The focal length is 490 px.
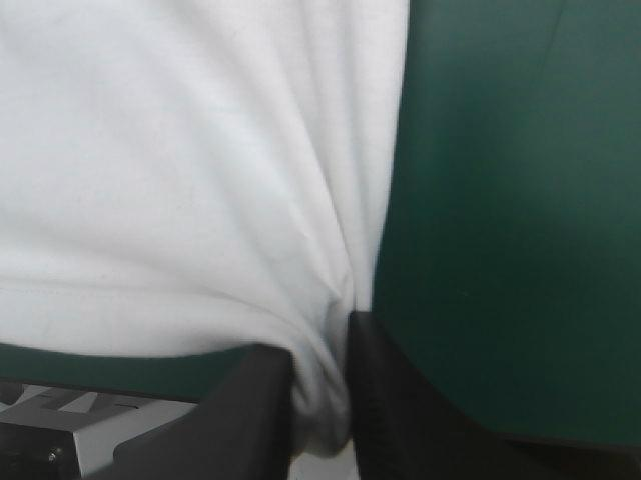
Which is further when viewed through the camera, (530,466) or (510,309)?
(510,309)

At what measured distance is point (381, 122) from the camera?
141mm

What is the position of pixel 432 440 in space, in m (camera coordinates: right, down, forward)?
(0.016, 0.031, 0.069)

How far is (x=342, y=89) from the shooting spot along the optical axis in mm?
142

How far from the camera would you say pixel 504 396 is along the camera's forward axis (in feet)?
0.530

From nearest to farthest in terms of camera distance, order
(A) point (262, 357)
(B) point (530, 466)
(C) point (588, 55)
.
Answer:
1. (B) point (530, 466)
2. (A) point (262, 357)
3. (C) point (588, 55)

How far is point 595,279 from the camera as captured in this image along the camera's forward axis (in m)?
0.145

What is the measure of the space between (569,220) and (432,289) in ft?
0.146

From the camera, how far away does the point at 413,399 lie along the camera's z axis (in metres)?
0.081

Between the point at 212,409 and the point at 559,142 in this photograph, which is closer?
the point at 212,409

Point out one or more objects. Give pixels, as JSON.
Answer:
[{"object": "T-shirt", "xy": [181, 170]}]

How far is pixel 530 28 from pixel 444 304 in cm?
8.4

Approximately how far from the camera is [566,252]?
0.145 meters

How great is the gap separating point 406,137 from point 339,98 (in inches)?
0.93

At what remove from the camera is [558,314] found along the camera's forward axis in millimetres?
150

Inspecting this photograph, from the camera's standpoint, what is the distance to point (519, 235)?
0.483ft

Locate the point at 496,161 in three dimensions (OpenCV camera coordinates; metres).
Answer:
(0.051, -0.016, 0.144)

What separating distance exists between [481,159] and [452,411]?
0.282 feet
